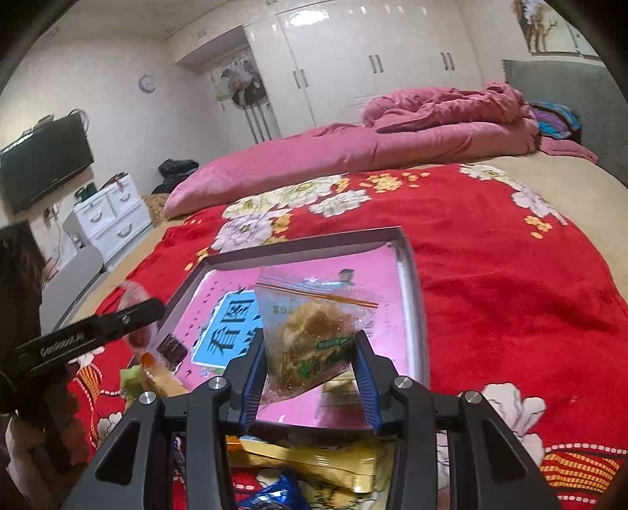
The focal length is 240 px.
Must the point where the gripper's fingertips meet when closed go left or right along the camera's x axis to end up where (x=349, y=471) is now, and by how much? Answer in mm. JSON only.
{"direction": "right", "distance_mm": 21}

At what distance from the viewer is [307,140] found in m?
0.669

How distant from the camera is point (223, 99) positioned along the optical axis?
8.248ft

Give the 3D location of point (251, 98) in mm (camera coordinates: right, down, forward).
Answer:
(-792, -2342, 2499)

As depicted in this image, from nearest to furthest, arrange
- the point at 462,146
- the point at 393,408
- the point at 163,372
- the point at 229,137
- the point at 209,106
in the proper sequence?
the point at 393,408 < the point at 163,372 < the point at 462,146 < the point at 209,106 < the point at 229,137

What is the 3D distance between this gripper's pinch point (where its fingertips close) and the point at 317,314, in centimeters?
3.5

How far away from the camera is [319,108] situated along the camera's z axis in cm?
207.3

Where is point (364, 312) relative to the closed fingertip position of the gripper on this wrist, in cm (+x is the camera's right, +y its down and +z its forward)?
(2.4, -1.9, -1.9)

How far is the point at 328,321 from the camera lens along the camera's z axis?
10.1 cm

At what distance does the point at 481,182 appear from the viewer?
330 millimetres

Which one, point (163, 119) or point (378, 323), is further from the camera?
point (163, 119)

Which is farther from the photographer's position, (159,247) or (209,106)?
(209,106)

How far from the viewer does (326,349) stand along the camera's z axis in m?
0.100

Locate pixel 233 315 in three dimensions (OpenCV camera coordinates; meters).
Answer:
(-0.094, 0.049, 0.276)

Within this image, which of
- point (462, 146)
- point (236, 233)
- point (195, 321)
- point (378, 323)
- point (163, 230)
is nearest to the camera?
point (378, 323)

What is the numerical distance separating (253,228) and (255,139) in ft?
10.268

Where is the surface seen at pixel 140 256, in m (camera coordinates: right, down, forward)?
(-0.517, -0.054, 0.596)

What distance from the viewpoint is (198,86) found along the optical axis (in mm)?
2200

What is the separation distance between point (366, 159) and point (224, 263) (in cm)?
44.8

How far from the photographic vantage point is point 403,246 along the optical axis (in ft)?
0.841

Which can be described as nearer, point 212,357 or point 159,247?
point 212,357

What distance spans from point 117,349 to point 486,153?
1.020 m

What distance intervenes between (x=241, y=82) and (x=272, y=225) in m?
3.206

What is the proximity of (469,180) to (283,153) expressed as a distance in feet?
1.667

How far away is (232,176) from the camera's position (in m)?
0.650

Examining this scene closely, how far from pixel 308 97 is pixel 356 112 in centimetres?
52.0

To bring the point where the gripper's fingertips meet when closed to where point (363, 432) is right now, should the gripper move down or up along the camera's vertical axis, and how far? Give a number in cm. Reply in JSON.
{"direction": "down", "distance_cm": 5.6}
